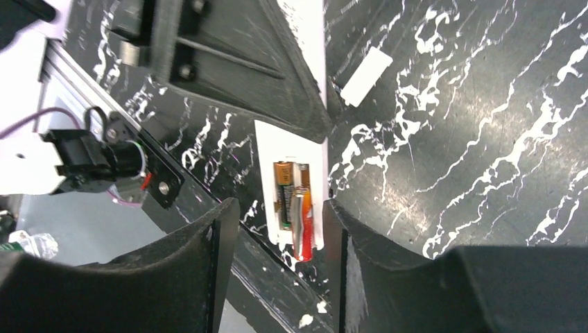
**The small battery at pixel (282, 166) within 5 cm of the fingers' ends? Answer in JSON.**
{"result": true}

